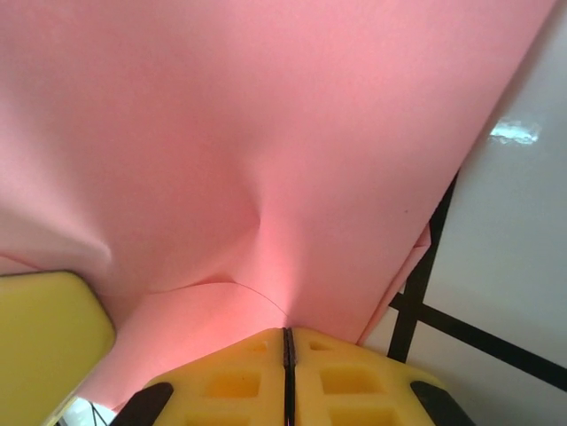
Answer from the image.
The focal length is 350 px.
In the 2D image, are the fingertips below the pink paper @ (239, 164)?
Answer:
yes
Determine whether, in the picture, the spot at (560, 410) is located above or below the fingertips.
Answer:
below
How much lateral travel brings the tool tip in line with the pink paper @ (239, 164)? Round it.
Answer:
left: 1cm
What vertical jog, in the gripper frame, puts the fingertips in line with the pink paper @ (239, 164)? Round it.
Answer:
up: 5cm
